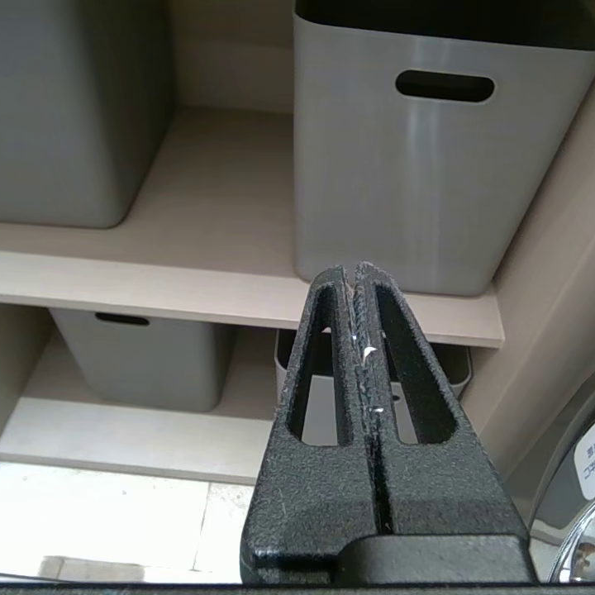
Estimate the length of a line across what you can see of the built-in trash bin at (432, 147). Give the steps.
Real size ≈ 23.1 cm
Endpoints: (294, 147), (557, 147)
Apparent size = 557 - 294 = 263 px
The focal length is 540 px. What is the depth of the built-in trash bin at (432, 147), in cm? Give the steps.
Depth = focal length · real size / apparent size = 540 · 23.1 / 263 = 47.4 cm
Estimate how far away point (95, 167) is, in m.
0.60
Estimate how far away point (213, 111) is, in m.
0.90
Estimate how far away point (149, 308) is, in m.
0.60
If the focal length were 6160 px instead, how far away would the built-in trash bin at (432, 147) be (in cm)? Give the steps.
Depth = focal length · real size / apparent size = 6160 · 23.1 / 263 = 541.0 cm
